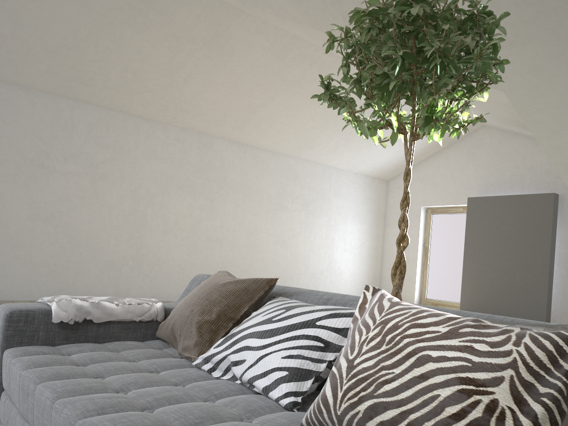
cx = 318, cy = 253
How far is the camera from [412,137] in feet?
6.64

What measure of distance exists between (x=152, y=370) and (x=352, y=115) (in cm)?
127

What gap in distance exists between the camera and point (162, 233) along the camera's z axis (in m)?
7.70

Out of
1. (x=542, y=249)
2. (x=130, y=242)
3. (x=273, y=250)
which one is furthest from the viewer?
(x=273, y=250)

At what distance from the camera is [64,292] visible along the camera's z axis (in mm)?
6778

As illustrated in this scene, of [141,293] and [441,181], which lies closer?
[141,293]

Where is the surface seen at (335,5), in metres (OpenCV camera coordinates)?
(0.18, -2.52, 4.98)

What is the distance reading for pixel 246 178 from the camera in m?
8.68

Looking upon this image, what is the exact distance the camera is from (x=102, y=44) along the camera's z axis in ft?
19.4

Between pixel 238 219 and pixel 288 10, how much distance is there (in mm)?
4029

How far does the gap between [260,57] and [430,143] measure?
4.43m

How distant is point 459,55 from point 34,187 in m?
6.20

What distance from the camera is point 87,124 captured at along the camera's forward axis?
6.90 metres

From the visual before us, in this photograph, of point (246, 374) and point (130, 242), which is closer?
point (246, 374)

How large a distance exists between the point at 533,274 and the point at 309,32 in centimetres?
540

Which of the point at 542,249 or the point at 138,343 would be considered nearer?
the point at 138,343

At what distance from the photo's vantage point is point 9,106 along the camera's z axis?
6.27m

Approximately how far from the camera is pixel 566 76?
4.79m

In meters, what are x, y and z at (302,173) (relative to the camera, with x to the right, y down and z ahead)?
(-0.31, -1.56, 9.54)

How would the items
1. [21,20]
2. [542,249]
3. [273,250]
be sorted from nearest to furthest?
[21,20] < [542,249] < [273,250]

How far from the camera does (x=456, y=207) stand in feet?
33.1

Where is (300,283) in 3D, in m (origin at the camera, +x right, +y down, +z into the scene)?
(-0.34, 0.58, 9.62)

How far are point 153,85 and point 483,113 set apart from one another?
16.4 feet
